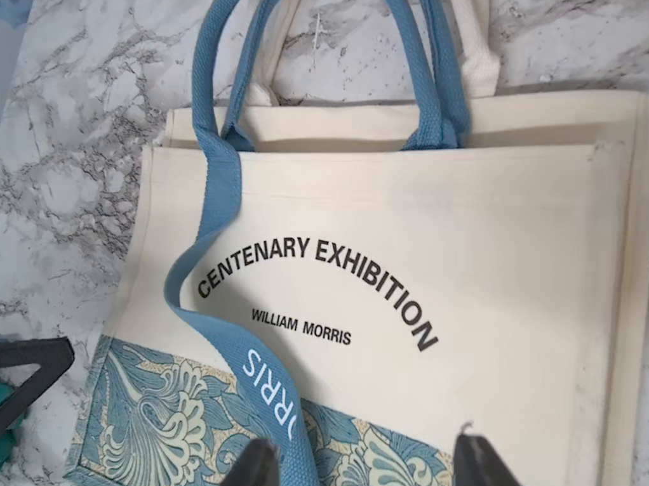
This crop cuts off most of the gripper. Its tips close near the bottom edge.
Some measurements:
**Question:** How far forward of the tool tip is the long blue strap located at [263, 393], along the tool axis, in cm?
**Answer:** I'd say 12.7 centimeters.

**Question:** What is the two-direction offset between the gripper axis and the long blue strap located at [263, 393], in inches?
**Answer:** You'd move 2.3 inches to the left and 4.5 inches down.

